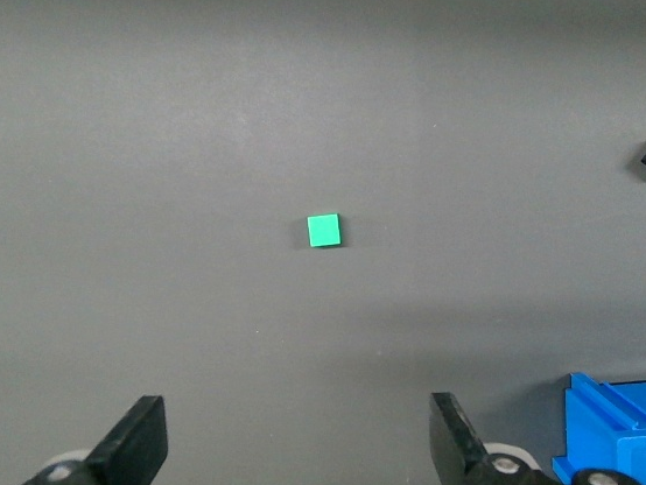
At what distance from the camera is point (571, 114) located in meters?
0.538

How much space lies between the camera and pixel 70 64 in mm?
558

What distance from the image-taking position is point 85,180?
573mm

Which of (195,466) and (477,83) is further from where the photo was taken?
(195,466)

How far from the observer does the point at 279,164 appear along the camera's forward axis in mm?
561

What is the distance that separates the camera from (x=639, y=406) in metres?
0.510

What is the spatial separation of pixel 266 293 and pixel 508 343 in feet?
1.040

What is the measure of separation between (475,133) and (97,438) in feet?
2.091

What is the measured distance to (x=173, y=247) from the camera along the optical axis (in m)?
0.577

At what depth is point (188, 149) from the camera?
0.563 m

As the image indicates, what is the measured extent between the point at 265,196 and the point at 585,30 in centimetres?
42.6

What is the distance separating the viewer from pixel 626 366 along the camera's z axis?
22.37 inches

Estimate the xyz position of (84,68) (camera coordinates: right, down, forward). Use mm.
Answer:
(-292, -214, 558)

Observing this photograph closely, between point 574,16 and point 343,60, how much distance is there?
0.273m

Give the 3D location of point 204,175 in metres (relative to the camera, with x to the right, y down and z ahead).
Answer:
(-0.147, -0.083, 0.566)

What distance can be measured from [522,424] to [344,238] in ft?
1.118

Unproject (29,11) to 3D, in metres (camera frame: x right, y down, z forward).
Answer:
(-0.355, -0.280, 0.553)

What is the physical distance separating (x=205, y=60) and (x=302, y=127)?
0.142m

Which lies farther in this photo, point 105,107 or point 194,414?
point 194,414

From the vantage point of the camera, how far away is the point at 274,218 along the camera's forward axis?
56.8 centimetres

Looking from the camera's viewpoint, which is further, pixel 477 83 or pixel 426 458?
pixel 426 458
